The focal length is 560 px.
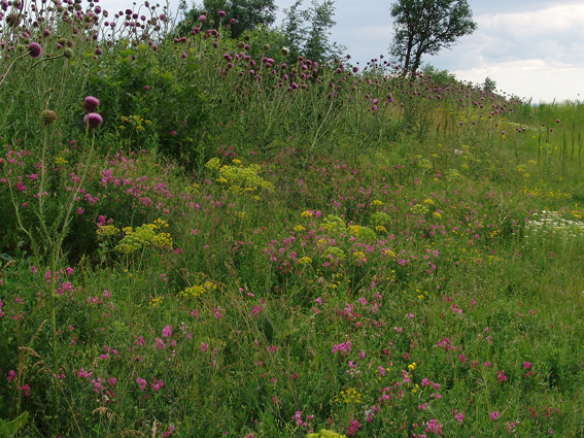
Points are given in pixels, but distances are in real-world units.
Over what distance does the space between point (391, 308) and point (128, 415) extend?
1891 mm

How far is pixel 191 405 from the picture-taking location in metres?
2.28

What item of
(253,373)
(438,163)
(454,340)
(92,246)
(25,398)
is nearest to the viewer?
(25,398)

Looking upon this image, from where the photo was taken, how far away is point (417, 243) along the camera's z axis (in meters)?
4.79

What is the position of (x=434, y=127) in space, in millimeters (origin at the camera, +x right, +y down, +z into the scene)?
(2923, -1899, 11547)

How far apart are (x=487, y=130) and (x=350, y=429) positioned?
30.9 ft

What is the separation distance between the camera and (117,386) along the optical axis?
2158 millimetres

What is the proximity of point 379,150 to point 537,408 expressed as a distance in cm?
568

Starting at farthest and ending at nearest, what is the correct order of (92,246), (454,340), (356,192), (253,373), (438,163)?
(438,163), (356,192), (92,246), (454,340), (253,373)

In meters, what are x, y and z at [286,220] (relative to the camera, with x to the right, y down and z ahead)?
(-0.05, 0.01, 4.75)

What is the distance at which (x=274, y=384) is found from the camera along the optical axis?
2.53m

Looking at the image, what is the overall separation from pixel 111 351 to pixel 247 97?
18.2 ft

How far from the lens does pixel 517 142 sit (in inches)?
439

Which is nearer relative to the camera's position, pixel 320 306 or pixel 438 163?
pixel 320 306

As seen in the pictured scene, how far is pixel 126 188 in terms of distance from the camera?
4233mm

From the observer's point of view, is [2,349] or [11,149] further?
[11,149]

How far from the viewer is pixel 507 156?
32.7 feet

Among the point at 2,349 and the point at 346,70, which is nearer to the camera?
the point at 2,349

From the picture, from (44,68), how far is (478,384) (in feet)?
16.2

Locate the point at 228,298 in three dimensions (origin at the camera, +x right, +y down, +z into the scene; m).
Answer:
(-0.40, 0.49, 3.44)

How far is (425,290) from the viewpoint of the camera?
4078 mm

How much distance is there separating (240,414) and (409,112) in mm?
8986

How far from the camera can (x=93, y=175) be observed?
423 cm
